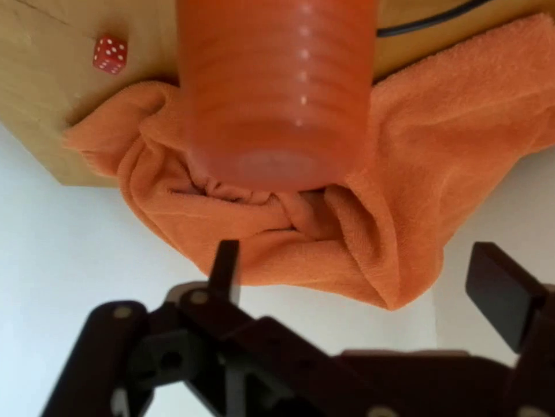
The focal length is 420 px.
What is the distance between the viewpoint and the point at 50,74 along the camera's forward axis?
0.294 metres

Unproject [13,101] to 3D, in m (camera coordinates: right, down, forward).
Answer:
(-0.204, -0.083, 0.327)

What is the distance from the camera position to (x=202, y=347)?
115 millimetres

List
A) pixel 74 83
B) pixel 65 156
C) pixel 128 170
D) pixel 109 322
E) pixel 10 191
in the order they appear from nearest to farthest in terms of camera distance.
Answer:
pixel 109 322
pixel 74 83
pixel 128 170
pixel 65 156
pixel 10 191

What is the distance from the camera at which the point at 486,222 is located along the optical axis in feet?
1.534

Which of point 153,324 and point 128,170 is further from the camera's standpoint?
point 128,170

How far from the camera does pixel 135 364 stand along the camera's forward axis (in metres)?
0.102

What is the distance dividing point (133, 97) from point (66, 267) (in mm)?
315

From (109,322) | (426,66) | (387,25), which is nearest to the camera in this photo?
(109,322)

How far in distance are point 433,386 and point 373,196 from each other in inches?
9.00

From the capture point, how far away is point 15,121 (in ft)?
1.178

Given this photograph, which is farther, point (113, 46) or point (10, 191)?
point (10, 191)

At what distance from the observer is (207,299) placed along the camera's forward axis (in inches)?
4.46

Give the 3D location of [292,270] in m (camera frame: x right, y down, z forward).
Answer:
(0.013, 0.052, 0.356)

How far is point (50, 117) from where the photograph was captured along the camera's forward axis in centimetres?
35.4

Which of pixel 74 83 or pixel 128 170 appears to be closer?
pixel 74 83

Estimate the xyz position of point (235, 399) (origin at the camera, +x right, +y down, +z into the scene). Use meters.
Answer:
(-0.010, 0.045, 0.099)

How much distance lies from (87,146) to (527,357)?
36.6cm

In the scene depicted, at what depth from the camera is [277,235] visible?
1.197 feet

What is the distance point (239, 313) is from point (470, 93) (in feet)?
0.756

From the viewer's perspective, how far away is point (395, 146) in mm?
306

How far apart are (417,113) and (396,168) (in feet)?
0.141

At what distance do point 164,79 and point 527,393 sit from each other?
0.285 metres
